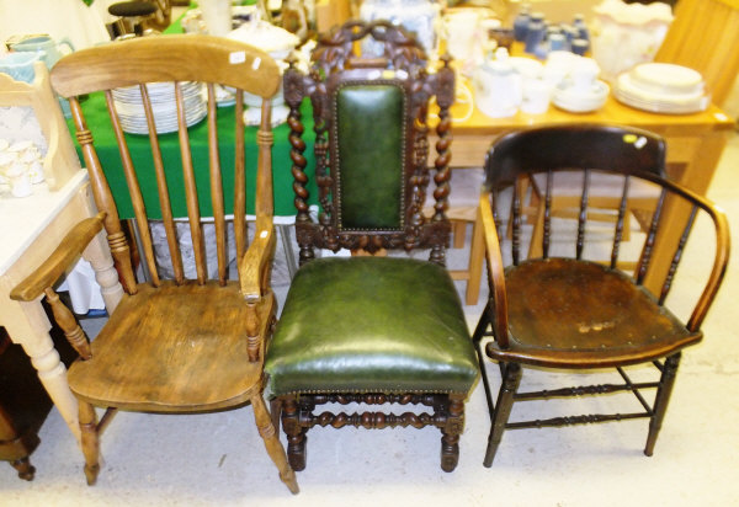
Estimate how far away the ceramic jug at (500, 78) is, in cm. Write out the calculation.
Edges: (498, 47), (498, 118)
Actual size ≈ 23.6 cm
Apparent size = 118 - 47 = 71 px
Focal length ≈ 530 px
Depth = focal length × actual size / apparent size = 530 × 23.6 / 71 = 176.2 cm
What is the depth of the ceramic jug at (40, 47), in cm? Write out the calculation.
Edges: (6, 42), (74, 50)
Actual size ≈ 22.1 cm
Apparent size = √((74 - 6)² + (50 - 42)²) = 68 px
Depth = focal length × actual size / apparent size = 530 × 22.1 / 68 = 172.2 cm
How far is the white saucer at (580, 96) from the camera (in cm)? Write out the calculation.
Edges: (551, 99), (608, 95)
Actual size ≈ 19.5 cm
Apparent size = √((608 - 551)² + (99 - 95)²) = 57 px
Depth = focal length × actual size / apparent size = 530 × 19.5 / 57 = 181.3 cm
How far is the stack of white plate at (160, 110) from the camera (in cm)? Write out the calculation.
Edges: (115, 110), (206, 104)
Actual size ≈ 28.3 cm
Apparent size = √((206 - 115)² + (110 - 104)²) = 91 px
Depth = focal length × actual size / apparent size = 530 × 28.3 / 91 = 164.8 cm
